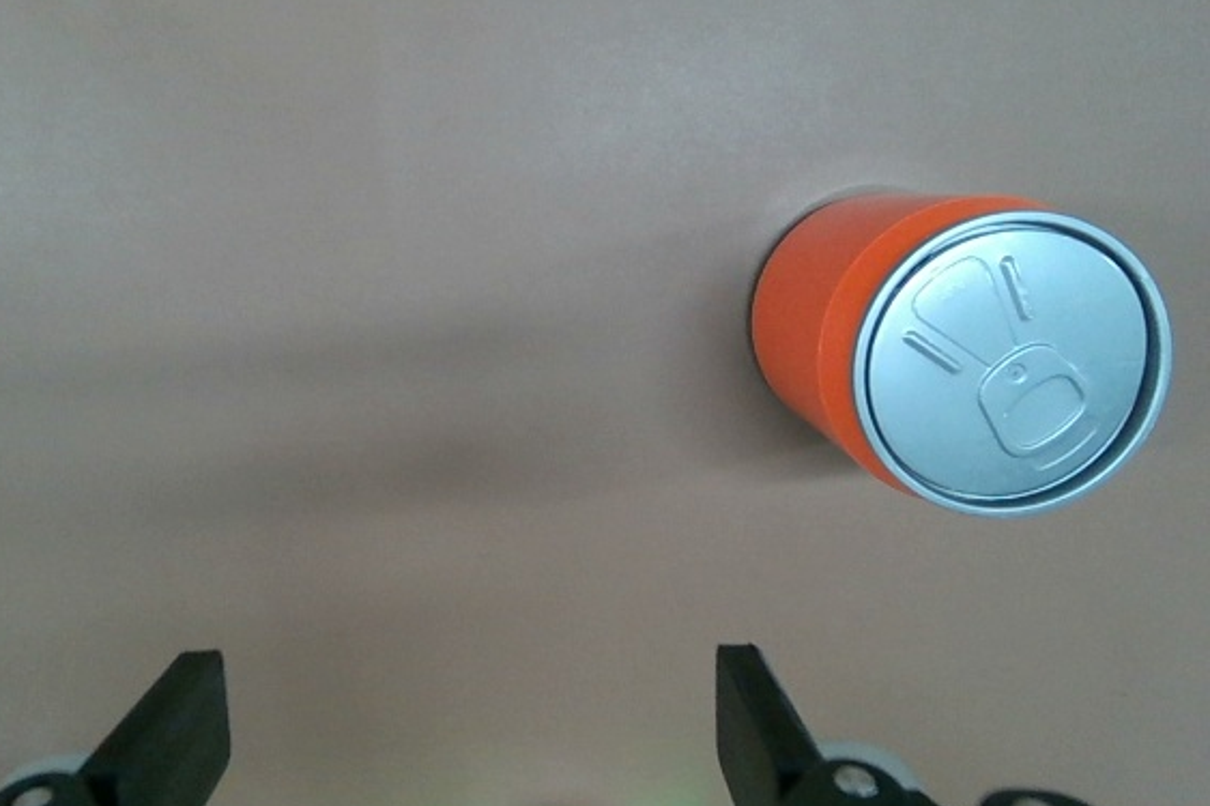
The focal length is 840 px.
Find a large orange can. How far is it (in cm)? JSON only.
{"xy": [974, 342], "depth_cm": 43.5}
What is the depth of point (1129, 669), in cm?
67.7
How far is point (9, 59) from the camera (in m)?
0.614
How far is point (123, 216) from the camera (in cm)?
63.5
